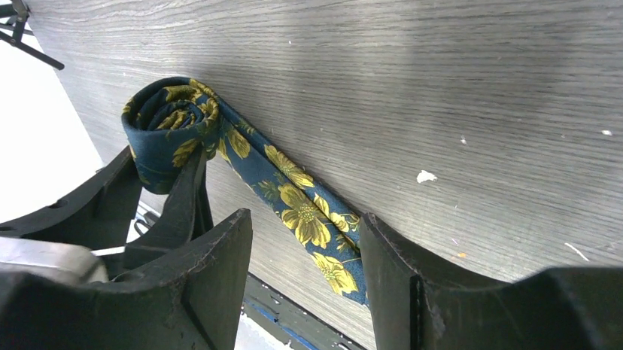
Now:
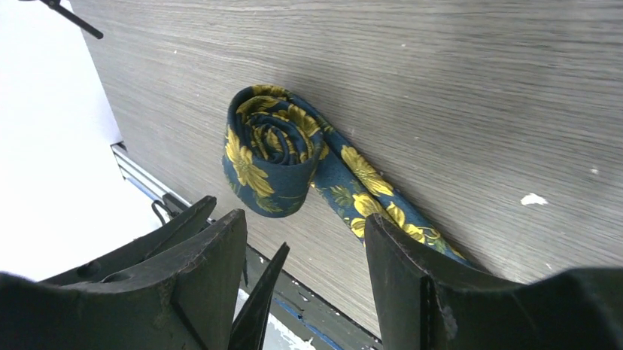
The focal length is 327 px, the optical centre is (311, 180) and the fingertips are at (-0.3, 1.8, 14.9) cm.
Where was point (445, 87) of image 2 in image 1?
[330, 77]
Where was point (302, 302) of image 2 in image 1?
[275, 305]
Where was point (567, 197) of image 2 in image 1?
[450, 170]
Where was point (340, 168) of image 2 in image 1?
[264, 165]
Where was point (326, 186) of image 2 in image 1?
[255, 182]
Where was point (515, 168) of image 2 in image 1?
[404, 147]
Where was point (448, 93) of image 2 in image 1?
[334, 82]
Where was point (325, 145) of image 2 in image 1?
[246, 143]
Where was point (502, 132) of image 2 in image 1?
[384, 113]
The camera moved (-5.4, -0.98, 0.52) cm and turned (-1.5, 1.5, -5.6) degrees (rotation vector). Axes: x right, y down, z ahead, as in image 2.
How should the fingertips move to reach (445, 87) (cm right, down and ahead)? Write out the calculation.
In image 1: (330, 77)
Lens distortion: small
With the camera's turn undone = (330, 77) rotated by (1.5, -1.5, 5.6) degrees = (332, 70)
Shift in x = 332 - 445 = -113 px
Pixels from centre = 332 - 311 = 21 px
Depth = (focal length * move right - pixels from centre * move ahead) / shift = (327 * (-5.4) - 21 * 0.52) / (-113) = (-1765.8 - 10.92) / (-113) = -1776.72 / (-113) = 15.7 cm
Right of the camera = (x - centre x) * depth / focal length = (445 - 311) * 15.7 / 327 = 6.4 cm
Down from the camera = (y - centre y) * depth / focal length = (87 - 180) * 15.7 / 327 = -4.5 cm
From the fingertips = (right, down, depth) - fingertips = (6.4, -4.5, 15.7) - (-0.3, 1.8, 14.9) = (6.7, -6.3, 0.8) cm
Would the fingertips close on that exact spot? no
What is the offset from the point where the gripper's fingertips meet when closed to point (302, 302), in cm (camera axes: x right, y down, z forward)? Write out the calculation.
In image 1: (275, 305)
Lens distortion: small
With the camera's turn undone = (275, 305) rotated by (1.5, -1.5, 5.6) degrees = (255, 291)
Shift in x = 255 - 302 = -47 px
Pixels from centre = 255 - 311 = -56 px
Depth = (focal length * move right - pixels from centre * move ahead) / shift = (327 * (-5.4) - (-56) * 0.52) / (-47) = (-1765.8 - (-29.12)) / (-47) = -1736.68 / (-47) = 37.0 cm
Right of the camera = (x - centre x) * depth / focal length = (302 - 311) * 37.0 / 327 = -1.0 cm
Down from the camera = (y - centre y) * depth / focal length = (302 - 180) * 37.0 / 327 = 13.8 cm
From the fingertips = (right, down, depth) - fingertips = (-1.0, 13.8, 37.0) - (-0.3, 1.8, 14.9) = (-0.7, 12.0, 22.1) cm
Would the fingertips close on that exact spot? no
